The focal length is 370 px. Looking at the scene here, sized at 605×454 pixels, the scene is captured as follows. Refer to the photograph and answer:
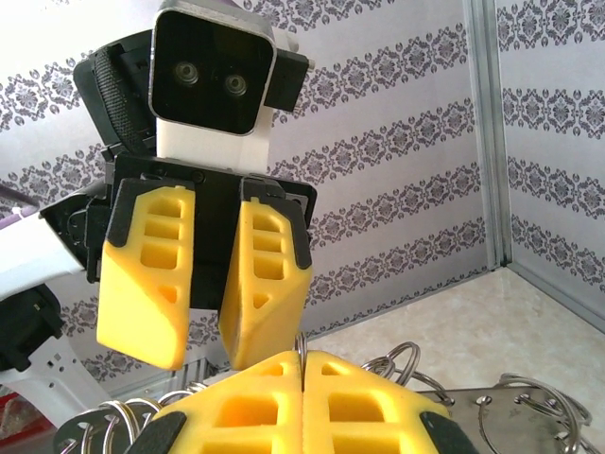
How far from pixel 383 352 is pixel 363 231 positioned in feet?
0.822

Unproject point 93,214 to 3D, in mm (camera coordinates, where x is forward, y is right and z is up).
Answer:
(161, -91, 7)

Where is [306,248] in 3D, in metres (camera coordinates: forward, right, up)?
(0.139, 0.001, -0.006)

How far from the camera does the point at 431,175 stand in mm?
782

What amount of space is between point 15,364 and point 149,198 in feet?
1.268

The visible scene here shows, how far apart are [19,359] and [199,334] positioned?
1.484ft

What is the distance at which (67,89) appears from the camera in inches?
23.71

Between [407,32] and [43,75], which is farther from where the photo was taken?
[407,32]

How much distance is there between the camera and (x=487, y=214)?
0.835 metres

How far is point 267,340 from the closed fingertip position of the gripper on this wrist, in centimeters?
2.5

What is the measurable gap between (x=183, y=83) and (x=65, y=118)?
60.7 centimetres

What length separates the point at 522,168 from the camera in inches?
28.53

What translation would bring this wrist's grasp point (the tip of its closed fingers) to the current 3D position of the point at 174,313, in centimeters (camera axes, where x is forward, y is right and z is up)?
(0.6, -3.5, 1.3)

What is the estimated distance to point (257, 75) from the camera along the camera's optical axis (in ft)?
0.471

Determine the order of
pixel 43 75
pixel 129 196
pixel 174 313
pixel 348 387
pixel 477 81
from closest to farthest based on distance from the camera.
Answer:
pixel 348 387
pixel 174 313
pixel 129 196
pixel 43 75
pixel 477 81

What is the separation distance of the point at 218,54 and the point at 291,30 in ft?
1.854

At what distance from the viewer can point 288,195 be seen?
185 millimetres

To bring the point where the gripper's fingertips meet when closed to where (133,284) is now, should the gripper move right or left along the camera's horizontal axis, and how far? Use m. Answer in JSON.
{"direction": "left", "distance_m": 0.047}

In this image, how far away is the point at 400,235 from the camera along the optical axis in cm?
82.4

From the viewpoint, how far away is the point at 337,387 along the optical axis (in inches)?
2.84

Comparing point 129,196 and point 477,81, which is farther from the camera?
point 477,81

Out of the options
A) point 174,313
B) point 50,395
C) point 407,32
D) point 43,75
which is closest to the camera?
point 174,313

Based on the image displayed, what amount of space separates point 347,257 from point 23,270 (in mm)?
615

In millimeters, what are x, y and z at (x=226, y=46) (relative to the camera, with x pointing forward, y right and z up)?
(135, -28, 67)

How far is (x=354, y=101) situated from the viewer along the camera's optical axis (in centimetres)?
69.4

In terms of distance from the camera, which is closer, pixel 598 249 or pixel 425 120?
pixel 598 249

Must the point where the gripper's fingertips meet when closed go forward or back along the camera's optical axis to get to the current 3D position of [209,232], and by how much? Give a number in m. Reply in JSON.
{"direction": "forward", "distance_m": 0.076}
